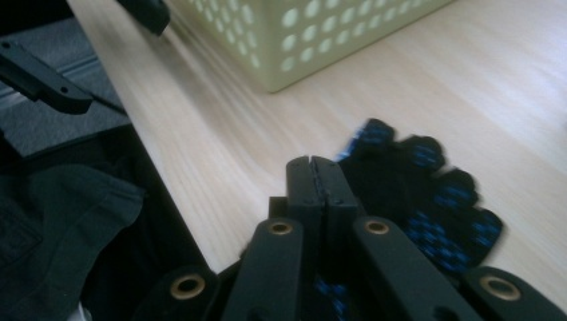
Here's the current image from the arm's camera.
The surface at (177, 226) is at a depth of 0.26 m.
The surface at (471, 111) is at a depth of 0.19 m.
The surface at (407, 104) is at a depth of 0.19 m.
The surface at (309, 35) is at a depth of 0.17 m.
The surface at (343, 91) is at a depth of 0.20 m.
